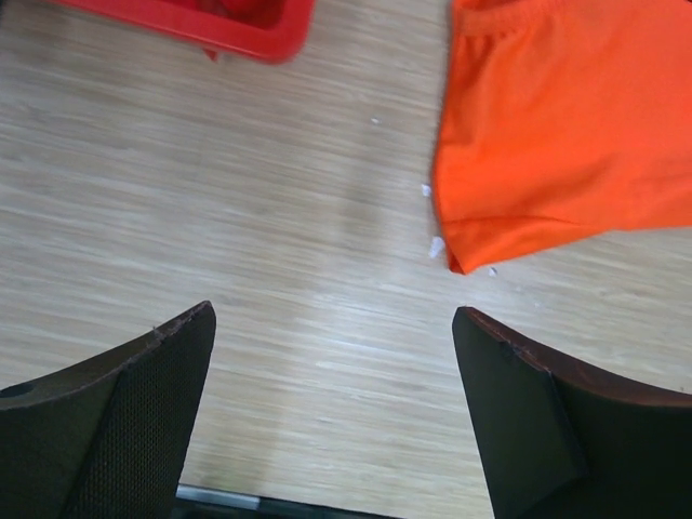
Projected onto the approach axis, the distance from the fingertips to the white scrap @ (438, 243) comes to 12.5cm.
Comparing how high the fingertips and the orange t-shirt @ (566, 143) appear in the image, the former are lower.
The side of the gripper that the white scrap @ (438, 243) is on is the right.
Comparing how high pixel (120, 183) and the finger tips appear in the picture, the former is higher.
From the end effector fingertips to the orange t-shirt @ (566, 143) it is 23.7cm.
